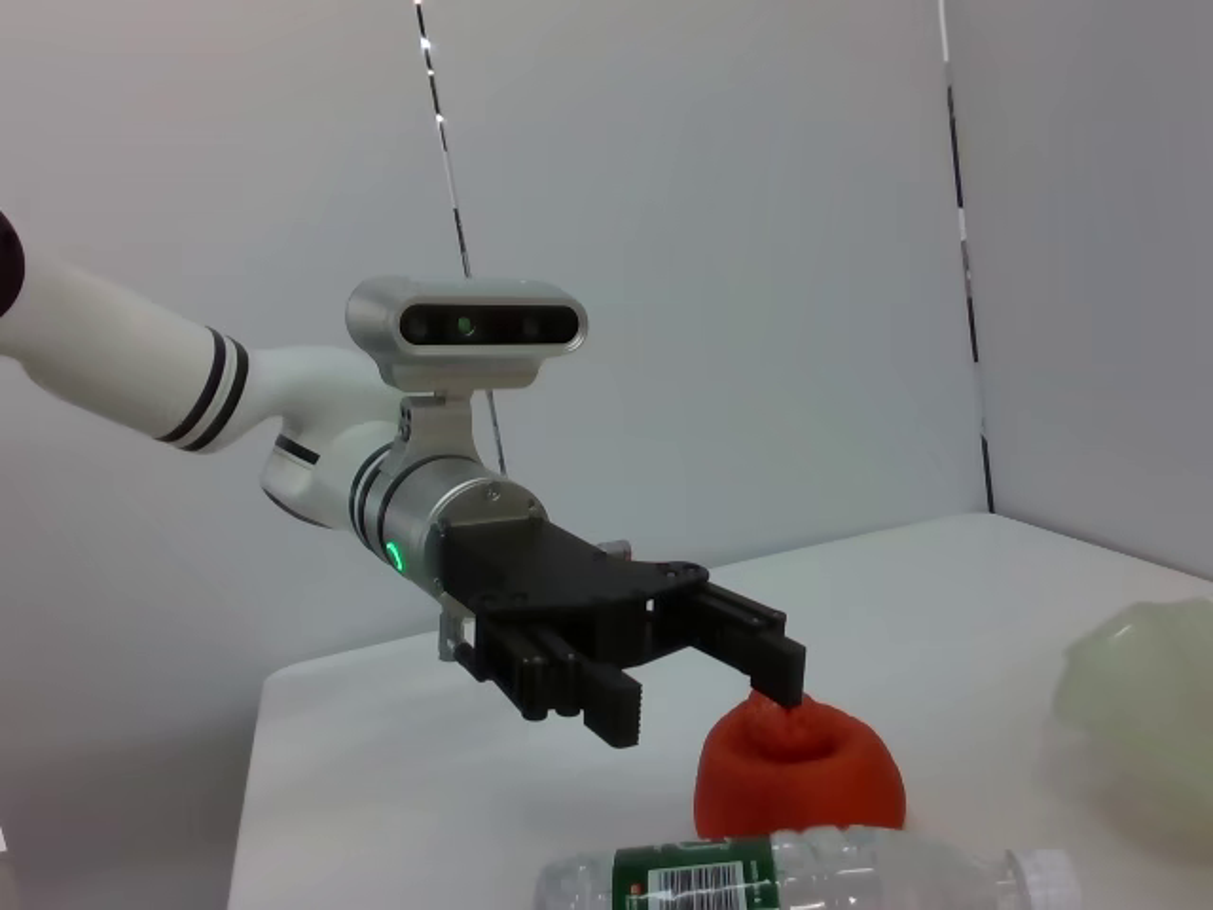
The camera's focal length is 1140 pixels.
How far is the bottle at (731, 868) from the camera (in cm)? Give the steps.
True span ≈ 17.1 cm
Edge pixels: (544, 868), (1069, 868)
Span in the image = 1069 - 544 = 525 px
Distance = focal length × true span / span in the image = 1140 × 17.1 / 525 = 37.1 cm
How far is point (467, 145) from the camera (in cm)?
81.4
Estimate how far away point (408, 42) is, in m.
0.791
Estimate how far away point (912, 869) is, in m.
0.378
